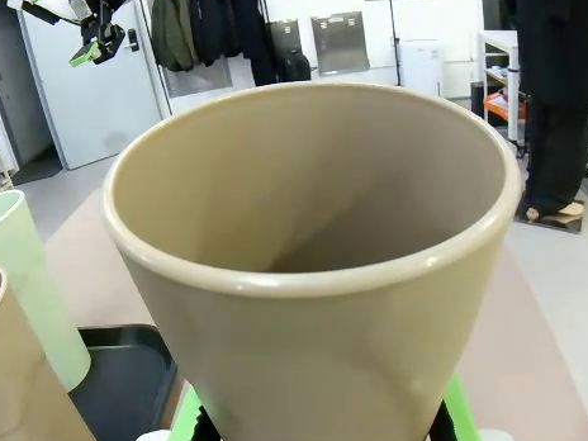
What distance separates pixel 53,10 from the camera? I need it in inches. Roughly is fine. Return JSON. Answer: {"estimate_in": 24}
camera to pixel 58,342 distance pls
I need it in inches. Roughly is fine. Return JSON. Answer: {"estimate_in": 13}
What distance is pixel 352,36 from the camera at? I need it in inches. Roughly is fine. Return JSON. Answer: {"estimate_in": 142}
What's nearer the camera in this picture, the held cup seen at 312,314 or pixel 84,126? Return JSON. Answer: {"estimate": "held cup seen at 312,314"}
